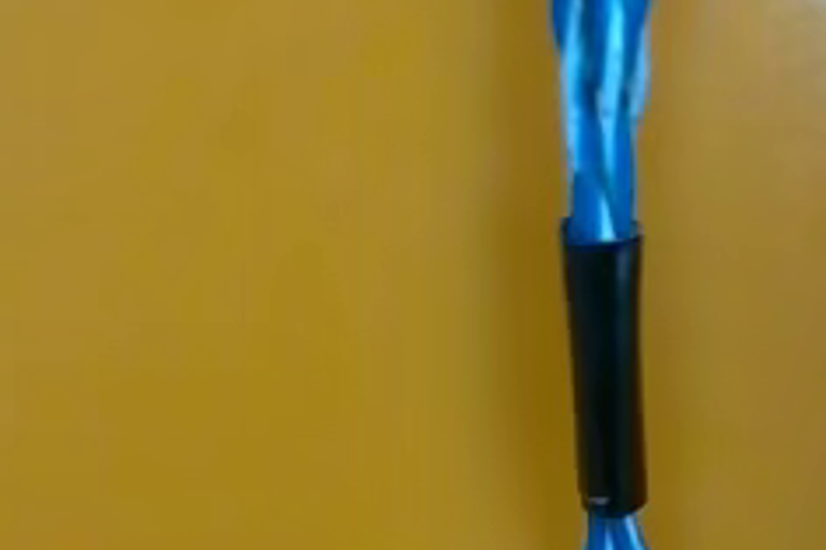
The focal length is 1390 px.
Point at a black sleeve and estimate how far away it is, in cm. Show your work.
Pixel: (600, 369)
Edges: (601, 238), (609, 515)
Span in the image = sqrt((609 - 601)**2 + (515 - 238)**2) = 277 px
Physical span ~ 2.0 cm
Distance from the camera = focal length * physical span / span in the image = 1390 * 2.0 / 277 = 10.0 cm
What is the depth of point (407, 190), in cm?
9.7
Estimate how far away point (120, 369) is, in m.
0.098
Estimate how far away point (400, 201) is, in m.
0.097
